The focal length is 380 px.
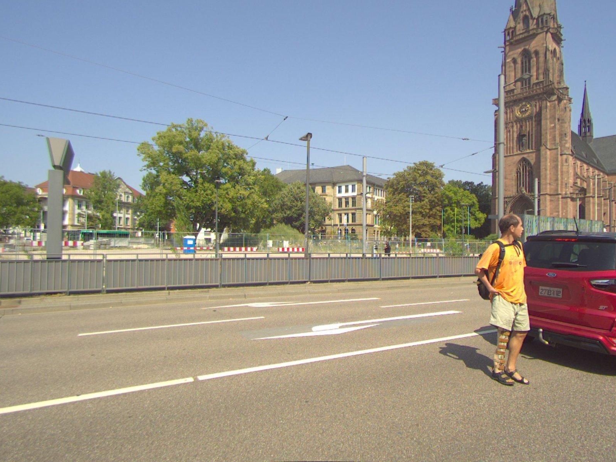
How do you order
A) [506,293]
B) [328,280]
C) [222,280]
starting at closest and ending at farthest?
[506,293], [222,280], [328,280]

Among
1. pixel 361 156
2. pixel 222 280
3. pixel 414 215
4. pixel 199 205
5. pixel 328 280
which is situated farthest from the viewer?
pixel 414 215

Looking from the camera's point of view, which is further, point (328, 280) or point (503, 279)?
point (328, 280)

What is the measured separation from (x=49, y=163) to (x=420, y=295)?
32.4 feet

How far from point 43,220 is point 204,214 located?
5660 centimetres

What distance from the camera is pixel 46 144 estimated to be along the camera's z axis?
9044 mm

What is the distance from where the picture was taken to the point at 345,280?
1253 cm

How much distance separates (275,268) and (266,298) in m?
1.99

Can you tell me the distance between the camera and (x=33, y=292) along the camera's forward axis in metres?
8.82

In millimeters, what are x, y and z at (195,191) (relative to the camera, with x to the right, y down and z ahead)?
(-17142, -5806, 58559)

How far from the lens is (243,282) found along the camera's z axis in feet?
37.3

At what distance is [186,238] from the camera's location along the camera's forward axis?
4718 centimetres

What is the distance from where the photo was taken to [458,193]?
7605 cm

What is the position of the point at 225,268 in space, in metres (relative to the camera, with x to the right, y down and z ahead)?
(-2.34, 1.04, 10.81)

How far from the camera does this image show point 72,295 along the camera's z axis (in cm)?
899

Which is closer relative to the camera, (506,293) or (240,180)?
(506,293)

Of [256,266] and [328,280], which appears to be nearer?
[256,266]

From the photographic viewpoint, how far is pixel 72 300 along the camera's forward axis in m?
8.66

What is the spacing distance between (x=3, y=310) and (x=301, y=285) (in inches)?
279

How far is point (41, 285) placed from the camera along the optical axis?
8.82m

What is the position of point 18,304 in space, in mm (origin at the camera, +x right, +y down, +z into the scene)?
(-6090, 1492, 8198)

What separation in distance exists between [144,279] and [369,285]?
6689 mm

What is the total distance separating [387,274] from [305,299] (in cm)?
539
